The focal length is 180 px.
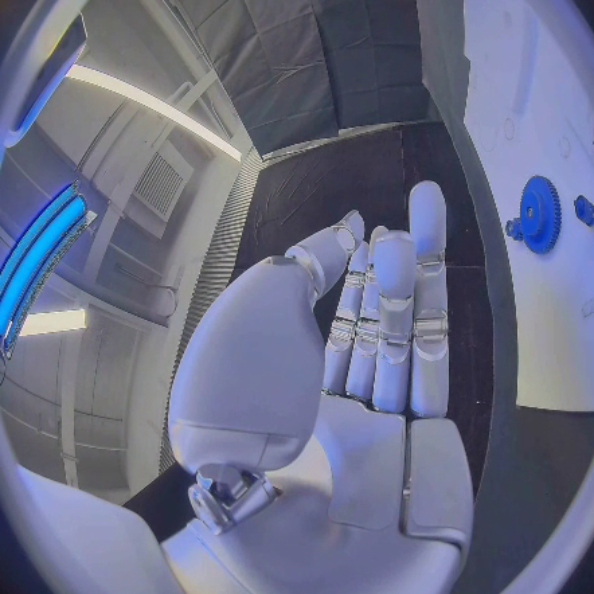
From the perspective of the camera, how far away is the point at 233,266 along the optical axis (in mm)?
1122

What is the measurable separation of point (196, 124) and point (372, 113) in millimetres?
1328

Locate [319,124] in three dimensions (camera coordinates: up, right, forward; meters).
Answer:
(0.902, 0.131, 0.983)

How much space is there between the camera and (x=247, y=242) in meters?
1.120

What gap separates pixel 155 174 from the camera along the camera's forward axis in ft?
4.121

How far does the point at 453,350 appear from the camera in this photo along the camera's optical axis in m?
0.511

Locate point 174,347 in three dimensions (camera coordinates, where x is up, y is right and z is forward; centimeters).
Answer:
(-30.1, -91.2, 117.3)

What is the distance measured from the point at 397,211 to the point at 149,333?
1.963 meters

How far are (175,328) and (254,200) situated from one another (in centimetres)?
96.8

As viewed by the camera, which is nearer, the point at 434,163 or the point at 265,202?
the point at 434,163

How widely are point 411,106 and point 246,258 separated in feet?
4.181

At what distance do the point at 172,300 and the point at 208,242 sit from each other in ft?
1.619

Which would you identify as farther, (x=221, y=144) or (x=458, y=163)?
(x=221, y=144)

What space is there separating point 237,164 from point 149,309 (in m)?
1.386

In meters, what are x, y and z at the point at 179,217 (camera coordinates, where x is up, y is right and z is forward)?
(0.639, -1.210, 1.593)

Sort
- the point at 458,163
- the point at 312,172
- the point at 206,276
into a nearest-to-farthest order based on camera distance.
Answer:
the point at 458,163 → the point at 312,172 → the point at 206,276

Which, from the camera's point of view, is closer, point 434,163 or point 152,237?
point 434,163

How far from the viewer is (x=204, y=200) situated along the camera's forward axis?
159.0 cm

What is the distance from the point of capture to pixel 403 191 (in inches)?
28.53

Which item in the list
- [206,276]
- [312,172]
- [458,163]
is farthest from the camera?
[206,276]

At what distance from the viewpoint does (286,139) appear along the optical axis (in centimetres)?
111.5

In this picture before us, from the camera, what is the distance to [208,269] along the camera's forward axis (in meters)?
1.246

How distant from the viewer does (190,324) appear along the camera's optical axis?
1.170 metres
